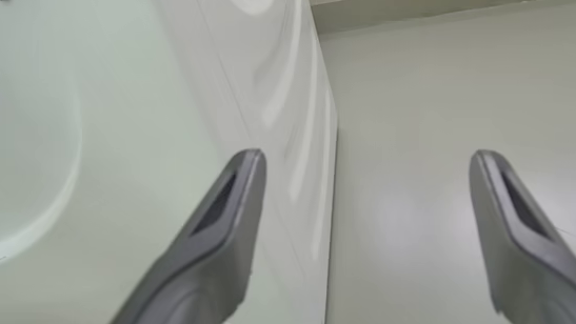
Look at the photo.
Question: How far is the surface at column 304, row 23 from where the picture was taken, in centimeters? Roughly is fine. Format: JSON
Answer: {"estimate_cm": 65}

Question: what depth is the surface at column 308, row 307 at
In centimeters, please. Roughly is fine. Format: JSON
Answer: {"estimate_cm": 53}

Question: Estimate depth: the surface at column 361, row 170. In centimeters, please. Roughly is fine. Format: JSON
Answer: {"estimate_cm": 76}

